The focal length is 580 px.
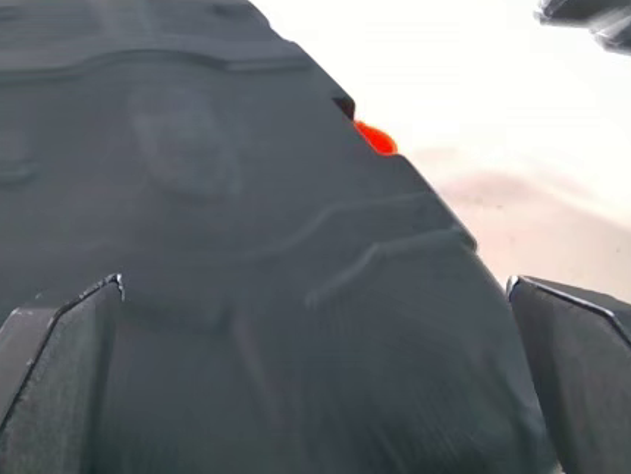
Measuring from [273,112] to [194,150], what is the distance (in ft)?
0.135

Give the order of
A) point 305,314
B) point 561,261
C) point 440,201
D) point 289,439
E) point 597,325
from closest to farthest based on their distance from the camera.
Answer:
point 597,325 → point 289,439 → point 305,314 → point 440,201 → point 561,261

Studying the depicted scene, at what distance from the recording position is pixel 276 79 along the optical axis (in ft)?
0.738

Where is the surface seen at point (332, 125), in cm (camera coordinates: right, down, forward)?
(0.6, -4.0, 21.1)

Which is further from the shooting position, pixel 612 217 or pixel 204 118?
pixel 612 217

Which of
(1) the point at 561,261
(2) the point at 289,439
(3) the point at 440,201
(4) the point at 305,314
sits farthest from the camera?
(1) the point at 561,261

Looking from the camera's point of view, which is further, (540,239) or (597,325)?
(540,239)

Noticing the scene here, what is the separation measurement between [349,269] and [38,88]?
0.386ft

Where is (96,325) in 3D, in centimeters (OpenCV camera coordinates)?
(-3.4, 1.4, 8.6)

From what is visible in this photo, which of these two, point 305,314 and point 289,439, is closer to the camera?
point 289,439

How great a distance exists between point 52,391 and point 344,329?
0.085 meters

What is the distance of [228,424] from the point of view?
0.375 ft

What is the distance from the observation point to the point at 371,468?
11.6 cm

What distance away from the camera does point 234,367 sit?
0.413 ft

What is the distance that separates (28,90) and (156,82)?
0.042 meters

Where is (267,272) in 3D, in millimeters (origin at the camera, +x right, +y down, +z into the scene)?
(-13, 9, 153)

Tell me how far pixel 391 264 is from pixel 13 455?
0.368 ft

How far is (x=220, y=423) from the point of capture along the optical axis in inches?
4.50

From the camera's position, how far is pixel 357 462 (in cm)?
11.6

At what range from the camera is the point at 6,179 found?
150mm

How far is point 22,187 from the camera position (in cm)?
14.9

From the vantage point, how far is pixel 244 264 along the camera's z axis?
6.02 inches

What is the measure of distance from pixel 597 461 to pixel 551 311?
0.93 inches
